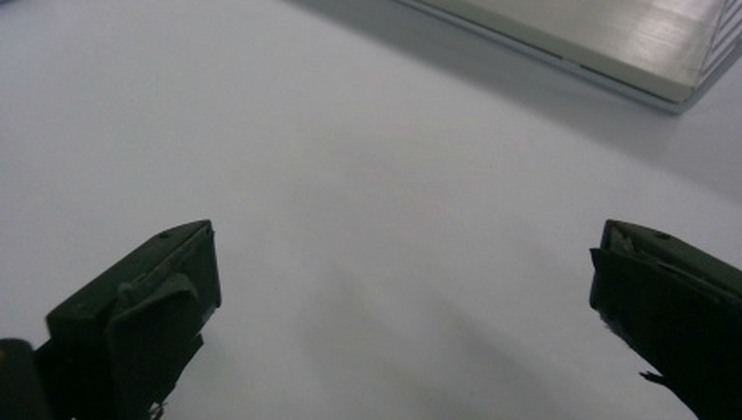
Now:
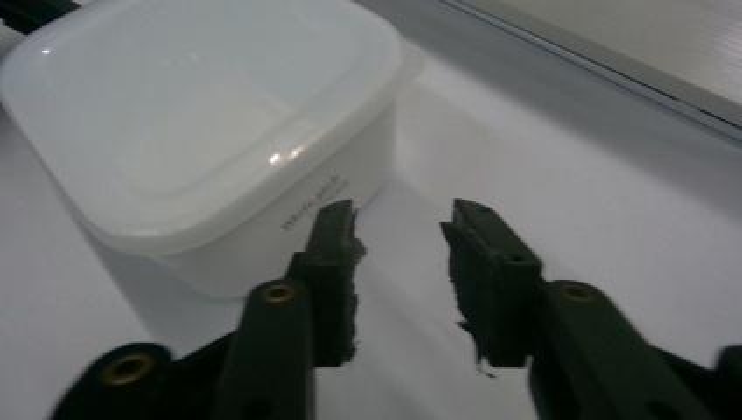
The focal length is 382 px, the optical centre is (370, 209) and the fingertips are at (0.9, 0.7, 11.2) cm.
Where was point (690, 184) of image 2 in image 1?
[581, 125]
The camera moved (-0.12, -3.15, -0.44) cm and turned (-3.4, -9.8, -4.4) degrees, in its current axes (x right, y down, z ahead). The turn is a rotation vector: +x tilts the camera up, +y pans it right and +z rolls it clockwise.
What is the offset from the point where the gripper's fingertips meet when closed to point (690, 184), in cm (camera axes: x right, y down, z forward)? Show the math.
Match in image 1: (581, 125)
Lens distortion: small
Without the rotation = (581, 125) rotated by (3.4, 9.8, 4.4) degrees = (688, 110)
Parallax in y = 110 - 184 = -74 px
Pixels from centre = 110 - 209 = -99 px
Depth = (focal length * move down - pixels from centre * move ahead) / parallax = (382 * (-3.15) - (-99) * (-0.44)) / (-74) = (-1203.3 - 43.56) / (-74) = -1246.86 / (-74) = 16.8 cm
Right of the camera = (x - centre x) * depth / focal length = (690 - 370) * 16.8 / 382 = 14.1 cm
Down from the camera = (y - centre y) * depth / focal length = (184 - 209) * 16.8 / 382 = -1.1 cm
Offset = (right, down, depth) - fingertips = (14.1, -1.1, 16.8) - (0.9, 0.7, 11.2) = (13.2, -1.8, 5.6) cm
Is that point where the fingertips would close? no
